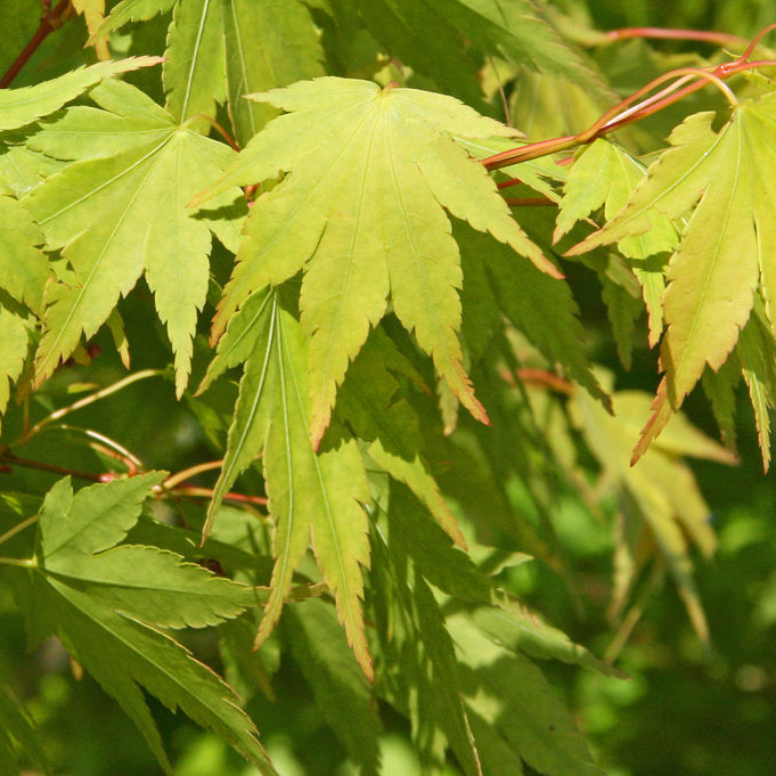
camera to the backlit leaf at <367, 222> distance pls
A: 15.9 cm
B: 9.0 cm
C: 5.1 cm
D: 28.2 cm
D
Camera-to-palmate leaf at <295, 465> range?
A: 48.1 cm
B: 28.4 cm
B
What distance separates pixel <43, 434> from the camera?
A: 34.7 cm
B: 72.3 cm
A
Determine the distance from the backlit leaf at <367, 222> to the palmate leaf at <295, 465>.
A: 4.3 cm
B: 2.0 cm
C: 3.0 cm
A
